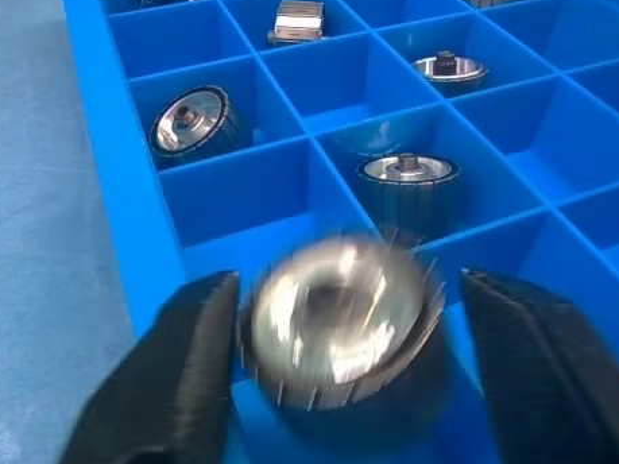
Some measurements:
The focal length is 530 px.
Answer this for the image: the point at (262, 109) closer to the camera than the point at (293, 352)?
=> no
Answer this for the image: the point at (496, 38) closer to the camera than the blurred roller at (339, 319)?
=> no
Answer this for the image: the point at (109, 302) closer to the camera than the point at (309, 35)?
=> yes
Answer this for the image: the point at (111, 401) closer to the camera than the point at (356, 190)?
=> yes
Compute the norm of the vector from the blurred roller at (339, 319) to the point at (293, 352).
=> 0.4 inches
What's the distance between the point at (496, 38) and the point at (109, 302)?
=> 7.5 inches
